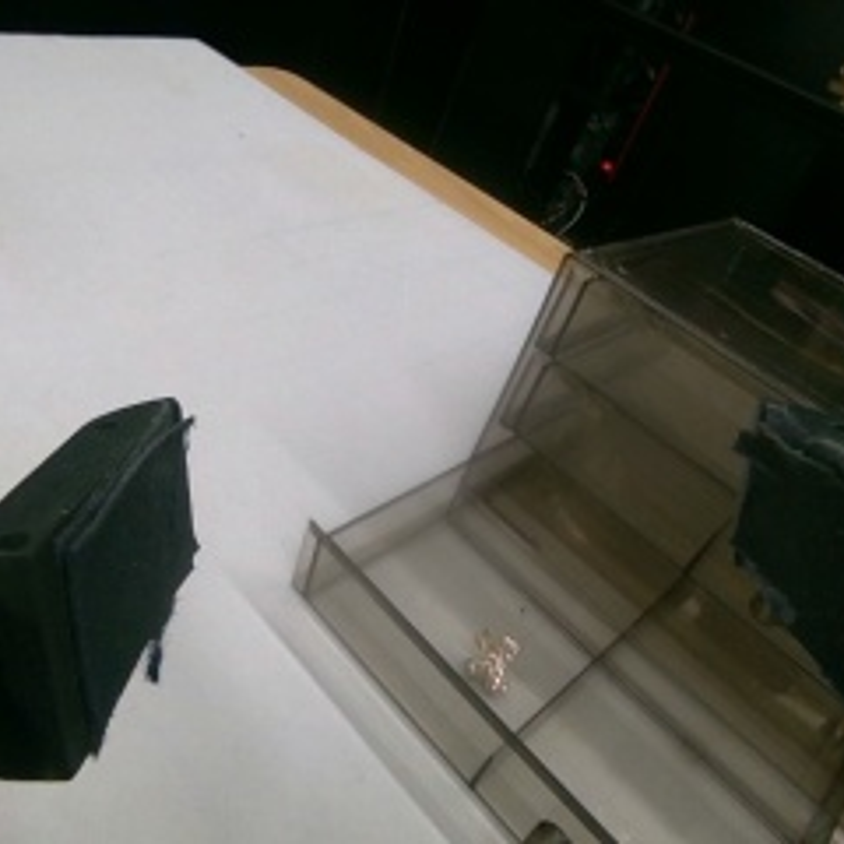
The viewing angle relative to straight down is 54°.
